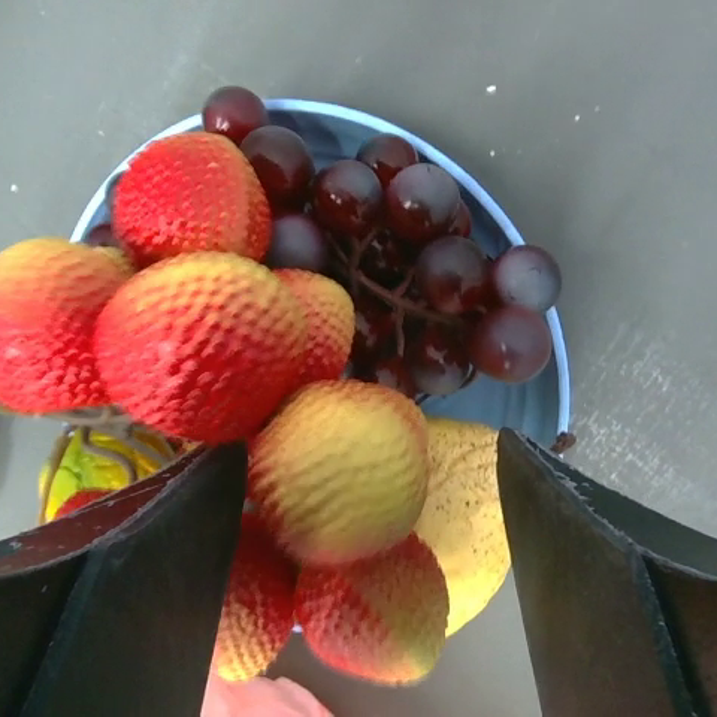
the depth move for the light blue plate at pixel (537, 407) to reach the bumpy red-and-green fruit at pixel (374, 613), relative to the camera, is closer
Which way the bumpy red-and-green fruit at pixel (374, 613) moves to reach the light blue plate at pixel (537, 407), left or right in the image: right.
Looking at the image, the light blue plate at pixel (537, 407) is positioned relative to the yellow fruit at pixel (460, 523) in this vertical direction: up.
